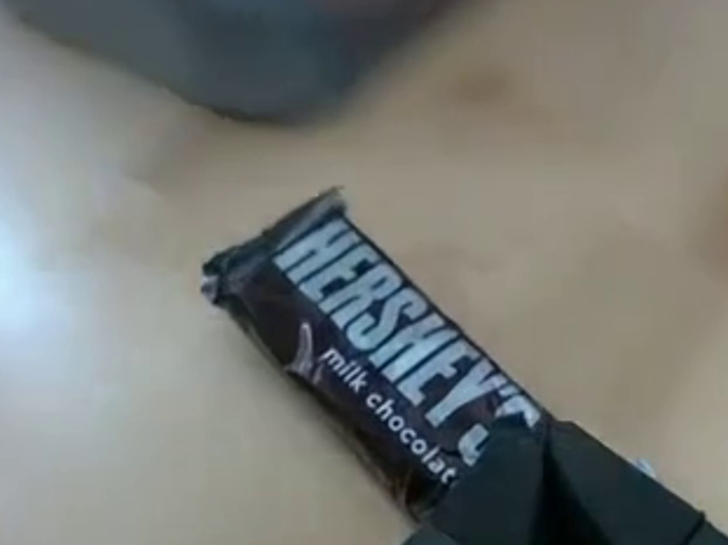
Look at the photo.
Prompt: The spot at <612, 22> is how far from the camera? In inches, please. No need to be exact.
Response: 7 in.

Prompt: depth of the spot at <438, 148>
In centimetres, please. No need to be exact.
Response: 16 cm, roughly.

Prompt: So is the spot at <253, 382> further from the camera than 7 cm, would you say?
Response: Yes

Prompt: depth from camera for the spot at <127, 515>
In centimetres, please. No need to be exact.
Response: It's 12 cm away.

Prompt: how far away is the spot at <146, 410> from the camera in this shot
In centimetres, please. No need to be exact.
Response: Maybe 13 cm.

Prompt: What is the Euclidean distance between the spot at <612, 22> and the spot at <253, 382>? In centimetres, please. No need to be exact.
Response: Looks like 12 cm.

